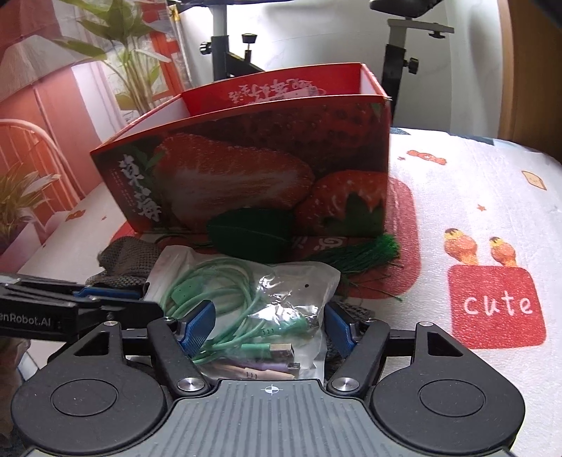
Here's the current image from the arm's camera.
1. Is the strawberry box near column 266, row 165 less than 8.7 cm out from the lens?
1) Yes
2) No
2)
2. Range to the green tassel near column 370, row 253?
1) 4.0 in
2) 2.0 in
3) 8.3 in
3)
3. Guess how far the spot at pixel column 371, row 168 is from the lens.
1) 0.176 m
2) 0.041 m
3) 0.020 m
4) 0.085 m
1)
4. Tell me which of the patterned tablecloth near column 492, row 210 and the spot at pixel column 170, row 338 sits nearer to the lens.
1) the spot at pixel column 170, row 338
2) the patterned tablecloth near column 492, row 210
1)
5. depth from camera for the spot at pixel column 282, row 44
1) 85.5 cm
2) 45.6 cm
1)
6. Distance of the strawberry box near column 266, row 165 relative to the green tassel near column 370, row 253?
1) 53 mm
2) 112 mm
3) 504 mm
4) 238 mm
2)
